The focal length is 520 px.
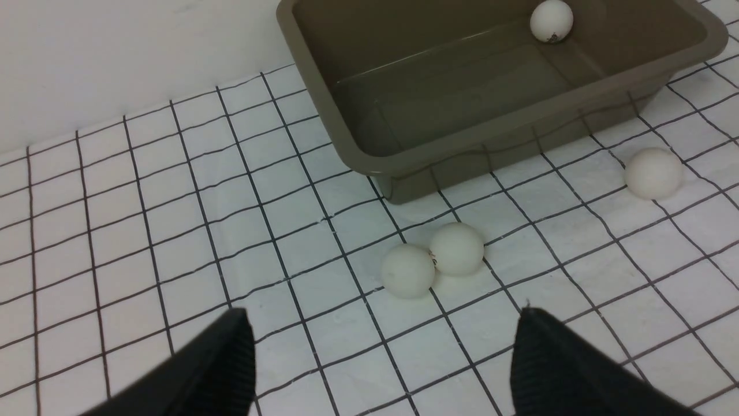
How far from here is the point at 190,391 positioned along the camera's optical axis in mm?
82

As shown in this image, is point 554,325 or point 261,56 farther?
point 261,56

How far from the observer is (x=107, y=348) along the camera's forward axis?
38.3 centimetres

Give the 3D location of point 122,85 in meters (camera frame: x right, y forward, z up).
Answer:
(-0.239, 0.503, 0.124)

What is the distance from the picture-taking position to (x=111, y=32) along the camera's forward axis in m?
0.463

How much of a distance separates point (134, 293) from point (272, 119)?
20.2 centimetres

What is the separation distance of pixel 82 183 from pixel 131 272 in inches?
4.71

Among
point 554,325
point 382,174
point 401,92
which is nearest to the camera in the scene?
point 554,325

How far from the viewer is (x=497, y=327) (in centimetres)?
36.6

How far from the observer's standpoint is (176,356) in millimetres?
93

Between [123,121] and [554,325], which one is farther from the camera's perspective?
[123,121]

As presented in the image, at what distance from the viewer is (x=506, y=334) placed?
0.363 m

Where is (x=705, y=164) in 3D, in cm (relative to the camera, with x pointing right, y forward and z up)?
(27.4, 43.0, 4.1)

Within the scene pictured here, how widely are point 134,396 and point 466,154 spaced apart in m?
0.333

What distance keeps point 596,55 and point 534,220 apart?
7.87 inches

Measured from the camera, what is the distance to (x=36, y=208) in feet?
1.533

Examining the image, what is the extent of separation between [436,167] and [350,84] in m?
0.181

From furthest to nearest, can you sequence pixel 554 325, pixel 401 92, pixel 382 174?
pixel 401 92 → pixel 382 174 → pixel 554 325

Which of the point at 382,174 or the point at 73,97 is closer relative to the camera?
the point at 382,174

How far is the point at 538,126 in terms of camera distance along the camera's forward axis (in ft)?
1.284

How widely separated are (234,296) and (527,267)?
0.223 m

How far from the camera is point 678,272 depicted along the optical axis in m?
0.379

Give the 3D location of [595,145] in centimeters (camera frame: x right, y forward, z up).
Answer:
(19.3, 45.2, 6.0)
